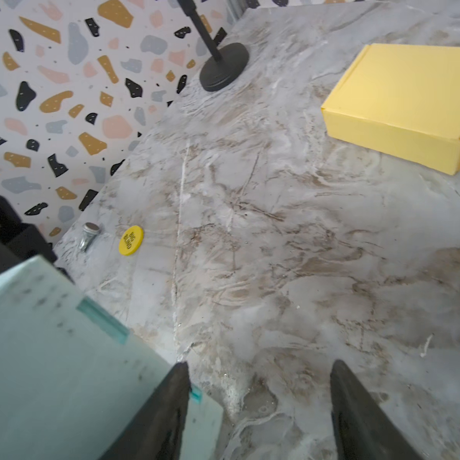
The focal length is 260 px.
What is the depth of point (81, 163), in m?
0.590
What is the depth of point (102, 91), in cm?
56.1
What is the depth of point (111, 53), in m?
0.543
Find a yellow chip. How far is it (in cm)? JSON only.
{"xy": [131, 240], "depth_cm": 43.1}
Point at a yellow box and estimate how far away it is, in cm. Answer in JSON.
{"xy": [414, 101], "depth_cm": 25.4}
